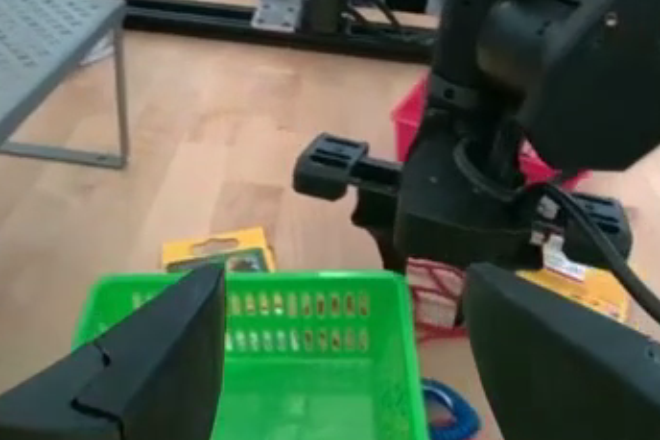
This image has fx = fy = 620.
- Moving forward 5 in along where it's aimed, does the hand stay short of the green basket @ (315, 398)? (yes/no)
- yes
- wrist cam says up or down from the gripper axis for the green basket @ (315, 398)? Use a full sentence.
- Judging by the wrist camera, the tool tip reaches alignment with the green basket @ (315, 398) by moving down.
